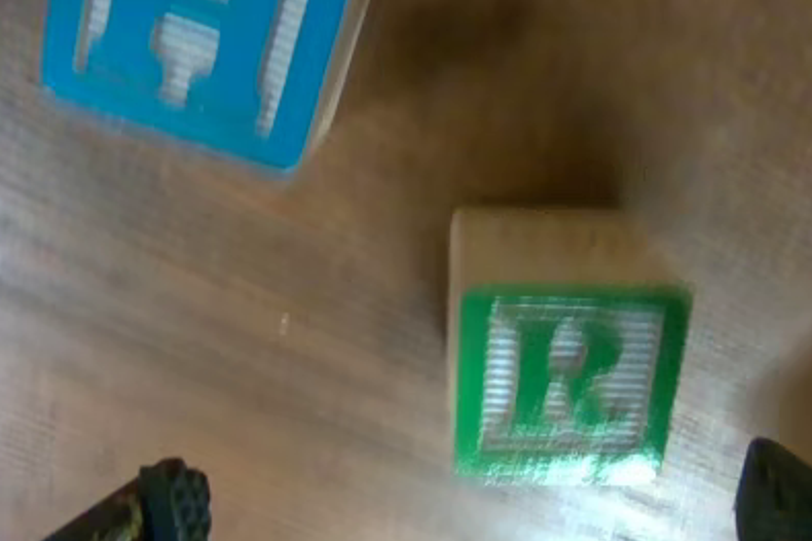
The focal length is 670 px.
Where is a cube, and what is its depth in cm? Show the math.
Pixel: (570, 303)
Endpoints: (451, 346), (683, 346)
Apparent span = 683 - 451 = 232 px
Real span ~ 3.1 cm
Distance from the camera = focal length * real span / apparent span = 670 * 3.1 / 232 = 9.0 cm
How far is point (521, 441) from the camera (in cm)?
9.3
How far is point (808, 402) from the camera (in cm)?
12.9
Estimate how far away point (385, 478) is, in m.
0.13
